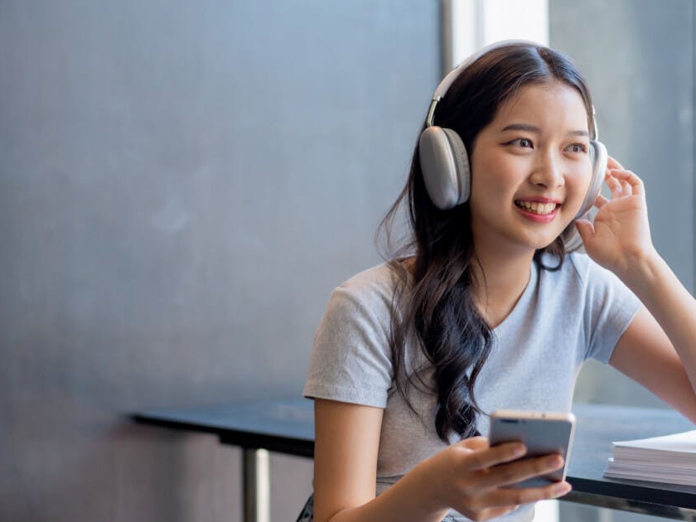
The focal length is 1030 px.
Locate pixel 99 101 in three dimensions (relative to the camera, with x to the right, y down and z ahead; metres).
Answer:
(-0.54, -0.34, 2.22)

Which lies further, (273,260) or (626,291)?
(273,260)

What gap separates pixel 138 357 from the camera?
2266 millimetres

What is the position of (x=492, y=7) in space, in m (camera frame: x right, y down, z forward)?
(0.39, -0.69, 2.79)

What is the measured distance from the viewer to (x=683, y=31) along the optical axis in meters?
2.34

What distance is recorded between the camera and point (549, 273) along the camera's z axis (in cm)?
134

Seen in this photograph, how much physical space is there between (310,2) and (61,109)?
716 millimetres

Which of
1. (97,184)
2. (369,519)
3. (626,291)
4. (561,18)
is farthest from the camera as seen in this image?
(561,18)

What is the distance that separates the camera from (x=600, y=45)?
2.64m

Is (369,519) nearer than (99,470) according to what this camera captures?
Yes

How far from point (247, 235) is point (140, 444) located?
0.54m

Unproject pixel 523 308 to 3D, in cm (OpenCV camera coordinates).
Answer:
(22, 6, 129)

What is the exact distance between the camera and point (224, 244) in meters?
2.39

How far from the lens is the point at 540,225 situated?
46.5 inches

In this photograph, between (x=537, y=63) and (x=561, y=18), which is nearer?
(x=537, y=63)

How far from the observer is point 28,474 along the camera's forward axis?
2.12 meters

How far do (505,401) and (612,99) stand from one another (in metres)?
1.57

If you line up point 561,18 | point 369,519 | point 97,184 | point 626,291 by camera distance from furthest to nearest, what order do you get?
point 561,18, point 97,184, point 626,291, point 369,519

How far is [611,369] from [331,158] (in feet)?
2.99

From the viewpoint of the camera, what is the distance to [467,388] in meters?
1.22

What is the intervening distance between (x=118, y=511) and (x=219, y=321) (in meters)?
0.48

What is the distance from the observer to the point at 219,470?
2374mm

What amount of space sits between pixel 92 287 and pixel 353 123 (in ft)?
2.66
